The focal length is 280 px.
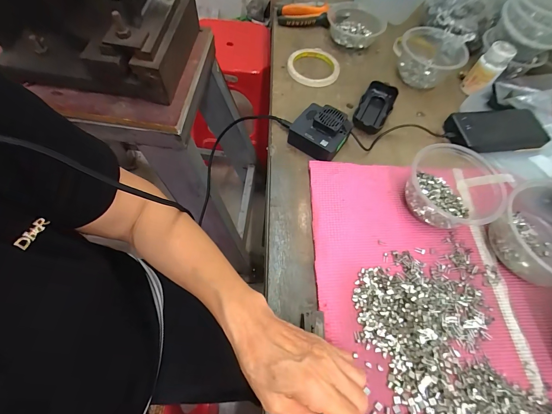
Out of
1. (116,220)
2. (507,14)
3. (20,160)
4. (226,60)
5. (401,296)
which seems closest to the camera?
(20,160)

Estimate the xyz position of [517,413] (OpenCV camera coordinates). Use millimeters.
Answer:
(244, 209, 282)

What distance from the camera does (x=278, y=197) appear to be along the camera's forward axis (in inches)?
15.71

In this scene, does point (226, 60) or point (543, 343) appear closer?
point (543, 343)

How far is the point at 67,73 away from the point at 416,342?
0.68m

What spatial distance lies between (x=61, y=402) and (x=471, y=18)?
0.87m

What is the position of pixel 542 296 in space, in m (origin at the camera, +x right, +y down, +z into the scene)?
(0.329, 0.110, 0.344)

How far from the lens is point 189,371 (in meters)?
0.42

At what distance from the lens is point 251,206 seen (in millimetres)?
1119

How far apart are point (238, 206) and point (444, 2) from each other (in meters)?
0.84

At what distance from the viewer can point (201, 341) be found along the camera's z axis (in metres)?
0.43

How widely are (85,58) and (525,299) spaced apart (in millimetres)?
704

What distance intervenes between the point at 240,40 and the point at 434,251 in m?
0.86

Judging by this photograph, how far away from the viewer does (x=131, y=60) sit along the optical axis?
1.444 ft

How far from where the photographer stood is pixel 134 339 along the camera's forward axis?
1.193 feet

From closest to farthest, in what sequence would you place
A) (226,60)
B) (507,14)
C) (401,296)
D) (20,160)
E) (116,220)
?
(20,160) < (116,220) < (401,296) < (507,14) < (226,60)

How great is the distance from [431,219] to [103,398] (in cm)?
45.0

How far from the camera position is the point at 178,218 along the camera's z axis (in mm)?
331

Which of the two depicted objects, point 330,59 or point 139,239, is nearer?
point 139,239

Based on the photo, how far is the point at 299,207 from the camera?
1.290 feet

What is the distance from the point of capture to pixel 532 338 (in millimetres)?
325

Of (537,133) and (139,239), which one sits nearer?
(139,239)

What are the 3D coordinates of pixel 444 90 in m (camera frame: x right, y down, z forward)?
(0.318, -0.221, 0.527)
